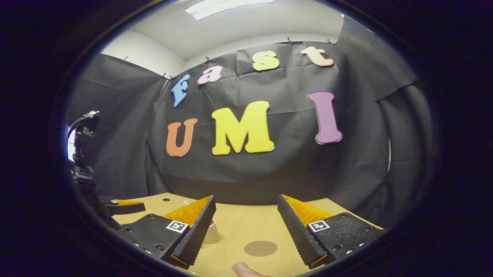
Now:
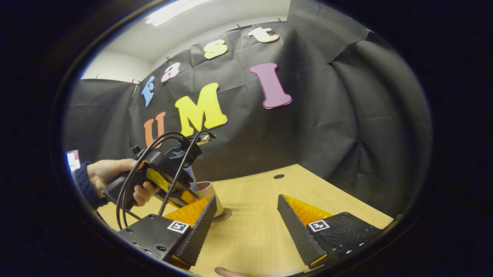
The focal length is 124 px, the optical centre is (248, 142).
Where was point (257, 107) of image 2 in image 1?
[309, 140]
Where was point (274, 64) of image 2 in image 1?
[331, 95]
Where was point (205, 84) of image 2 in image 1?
[252, 100]
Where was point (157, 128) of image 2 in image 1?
[184, 135]
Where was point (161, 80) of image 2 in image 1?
[198, 81]
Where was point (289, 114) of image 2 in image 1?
[335, 151]
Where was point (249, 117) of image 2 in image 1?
[299, 149]
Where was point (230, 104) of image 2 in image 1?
[279, 131]
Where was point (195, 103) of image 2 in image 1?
[238, 119]
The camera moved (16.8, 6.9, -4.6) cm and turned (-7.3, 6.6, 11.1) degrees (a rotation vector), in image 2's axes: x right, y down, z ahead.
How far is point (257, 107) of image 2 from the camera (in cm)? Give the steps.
Same point in image 1: (309, 140)
Lens distortion: too large to triangulate
Depth: about 60.8 cm
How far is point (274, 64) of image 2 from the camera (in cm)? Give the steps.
Same point in image 1: (331, 95)
Lens distortion: too large to triangulate
Depth: about 56.2 cm
